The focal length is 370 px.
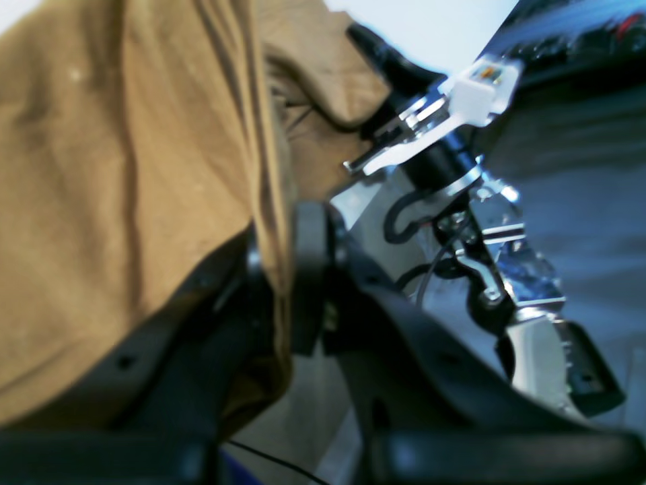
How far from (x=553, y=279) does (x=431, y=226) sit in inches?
4.50

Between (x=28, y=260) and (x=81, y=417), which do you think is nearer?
(x=81, y=417)

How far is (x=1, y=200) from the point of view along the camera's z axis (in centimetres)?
17.1

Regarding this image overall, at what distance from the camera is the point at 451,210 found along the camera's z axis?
0.344m

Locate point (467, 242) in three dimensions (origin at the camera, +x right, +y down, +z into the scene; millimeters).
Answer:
(120, 0, 318)

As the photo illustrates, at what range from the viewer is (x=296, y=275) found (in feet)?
0.307

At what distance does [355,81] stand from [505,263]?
183mm

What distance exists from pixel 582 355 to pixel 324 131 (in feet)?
0.822

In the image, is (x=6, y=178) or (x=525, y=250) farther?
(x=525, y=250)

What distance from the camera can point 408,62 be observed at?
1.027ft

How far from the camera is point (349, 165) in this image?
1.054 ft

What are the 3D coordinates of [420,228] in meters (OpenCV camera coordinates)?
(0.096, -0.014, 0.371)

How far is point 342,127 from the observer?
0.313m

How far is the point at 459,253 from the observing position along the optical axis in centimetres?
31.4

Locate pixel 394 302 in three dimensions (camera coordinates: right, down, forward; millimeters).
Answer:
(15, 13, 81)

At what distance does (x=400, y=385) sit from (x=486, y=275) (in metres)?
0.257

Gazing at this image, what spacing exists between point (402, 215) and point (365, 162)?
0.068 metres

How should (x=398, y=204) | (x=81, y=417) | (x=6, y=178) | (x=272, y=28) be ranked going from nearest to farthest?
(x=81, y=417)
(x=6, y=178)
(x=272, y=28)
(x=398, y=204)

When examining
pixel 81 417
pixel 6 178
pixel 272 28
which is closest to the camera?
pixel 81 417

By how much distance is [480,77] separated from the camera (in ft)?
0.878

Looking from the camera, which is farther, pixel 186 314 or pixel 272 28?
pixel 272 28

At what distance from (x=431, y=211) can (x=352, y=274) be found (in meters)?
0.283

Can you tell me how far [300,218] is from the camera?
0.325ft
